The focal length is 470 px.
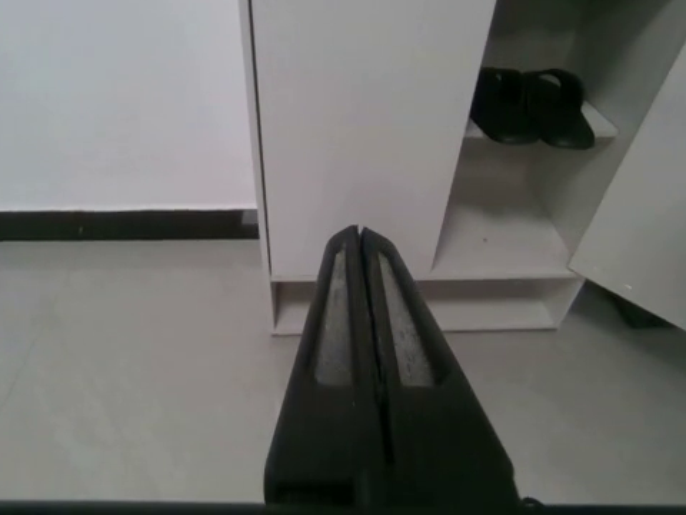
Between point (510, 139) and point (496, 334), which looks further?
point (496, 334)

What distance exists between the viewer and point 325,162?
542mm

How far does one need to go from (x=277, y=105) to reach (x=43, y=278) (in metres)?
0.63

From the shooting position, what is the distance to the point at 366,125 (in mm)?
519

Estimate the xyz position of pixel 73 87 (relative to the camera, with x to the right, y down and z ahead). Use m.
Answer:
(-0.427, -0.269, 0.717)

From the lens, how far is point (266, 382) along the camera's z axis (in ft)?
2.33

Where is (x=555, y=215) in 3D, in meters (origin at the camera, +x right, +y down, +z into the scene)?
(0.352, -0.070, 0.790)

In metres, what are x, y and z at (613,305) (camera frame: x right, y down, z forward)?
(0.494, 0.088, 0.870)

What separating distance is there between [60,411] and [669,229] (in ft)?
2.83

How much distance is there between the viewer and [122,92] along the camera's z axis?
2.390ft

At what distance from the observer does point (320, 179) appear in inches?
21.98

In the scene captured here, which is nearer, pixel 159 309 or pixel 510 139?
pixel 510 139

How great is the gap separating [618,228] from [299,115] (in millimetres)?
453

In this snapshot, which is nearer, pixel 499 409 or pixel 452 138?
pixel 452 138

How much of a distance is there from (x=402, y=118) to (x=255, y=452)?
477 mm

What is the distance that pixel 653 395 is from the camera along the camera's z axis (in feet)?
2.42

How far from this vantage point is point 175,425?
653 mm

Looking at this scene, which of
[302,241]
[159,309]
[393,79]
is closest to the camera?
[393,79]

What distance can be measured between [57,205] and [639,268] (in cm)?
97.0

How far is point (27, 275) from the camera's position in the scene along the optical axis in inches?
32.98

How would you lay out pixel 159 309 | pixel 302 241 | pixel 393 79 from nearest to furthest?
pixel 393 79 → pixel 302 241 → pixel 159 309

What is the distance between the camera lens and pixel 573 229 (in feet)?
2.42

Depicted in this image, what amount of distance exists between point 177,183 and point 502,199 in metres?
0.59
